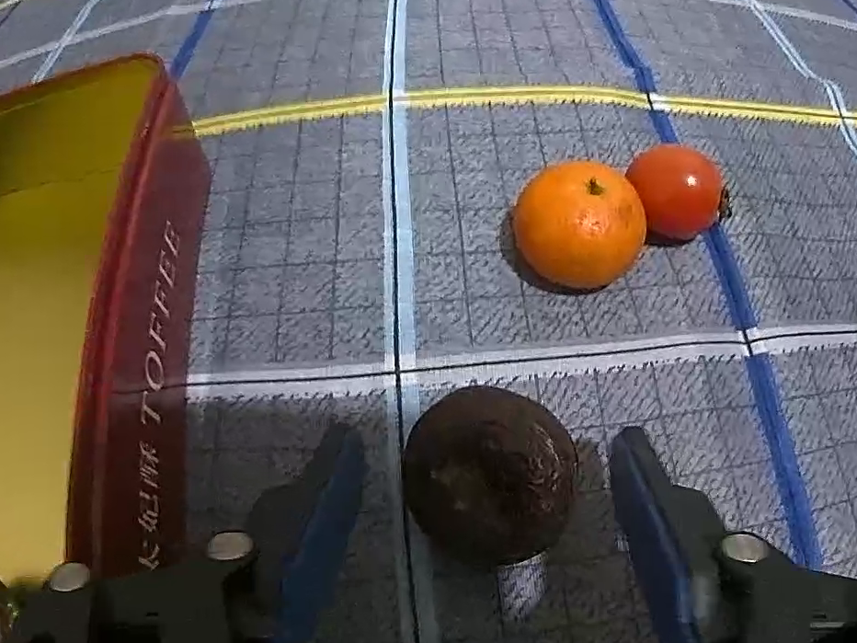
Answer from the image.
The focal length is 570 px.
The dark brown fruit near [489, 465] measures 3.7 cm across.
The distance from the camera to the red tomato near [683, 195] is 15.8 cm.
